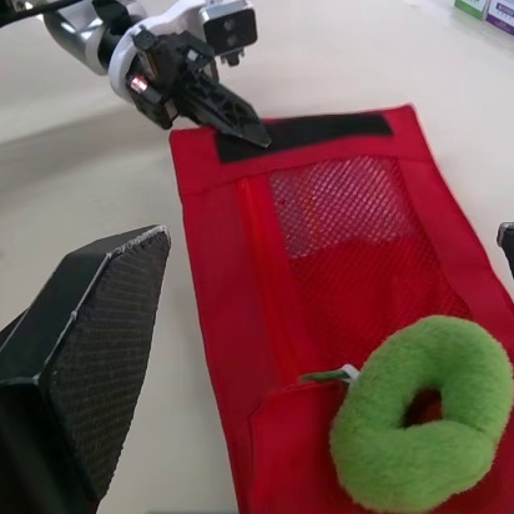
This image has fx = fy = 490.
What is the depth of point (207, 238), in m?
0.313
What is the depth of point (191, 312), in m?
0.281
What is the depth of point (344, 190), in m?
0.337
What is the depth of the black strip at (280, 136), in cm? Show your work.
Physical span ~ 13.5 cm
Opposite edges: (217, 148), (384, 119)
Span in pixels = sqrt((384 - 217)**2 + (148 - 119)**2) = 169 px
Distance = focal length * physical span / span in pixels = 490 * 13.5 / 169 = 39.1 cm
